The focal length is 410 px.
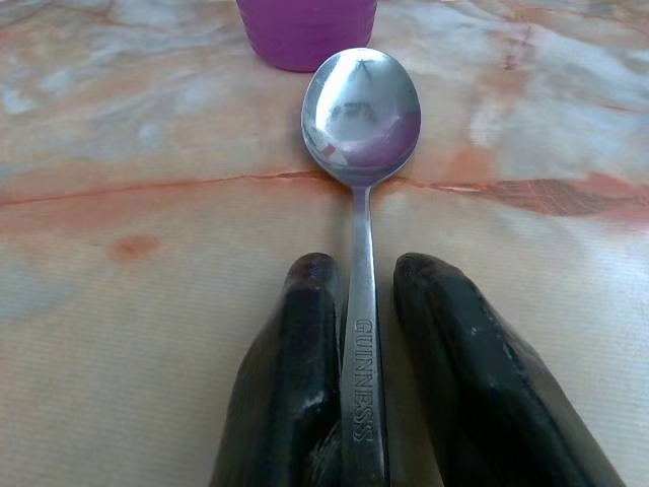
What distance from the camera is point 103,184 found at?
134 millimetres

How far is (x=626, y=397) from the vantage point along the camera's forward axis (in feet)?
0.286

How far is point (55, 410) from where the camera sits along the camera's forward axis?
0.295ft

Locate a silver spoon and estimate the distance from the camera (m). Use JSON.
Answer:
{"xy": [360, 113], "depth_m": 0.142}

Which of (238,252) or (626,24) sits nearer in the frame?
(238,252)

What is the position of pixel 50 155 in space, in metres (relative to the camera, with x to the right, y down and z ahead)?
(-0.096, -0.029, 0.144)

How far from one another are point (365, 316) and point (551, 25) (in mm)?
175

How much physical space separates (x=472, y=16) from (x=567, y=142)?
0.094 metres

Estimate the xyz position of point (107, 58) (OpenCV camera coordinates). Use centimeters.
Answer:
(-9.7, -8.2, 18.6)

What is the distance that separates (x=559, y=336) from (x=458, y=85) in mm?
104

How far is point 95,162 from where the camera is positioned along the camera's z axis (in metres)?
0.141

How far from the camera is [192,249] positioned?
116mm

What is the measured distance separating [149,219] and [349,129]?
7.1cm

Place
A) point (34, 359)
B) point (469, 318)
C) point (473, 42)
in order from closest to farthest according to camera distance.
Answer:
point (469, 318)
point (34, 359)
point (473, 42)

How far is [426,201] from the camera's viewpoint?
123 millimetres

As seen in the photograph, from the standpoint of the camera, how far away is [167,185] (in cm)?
13.2

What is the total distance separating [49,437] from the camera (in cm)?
8.6

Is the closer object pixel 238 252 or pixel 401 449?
pixel 401 449
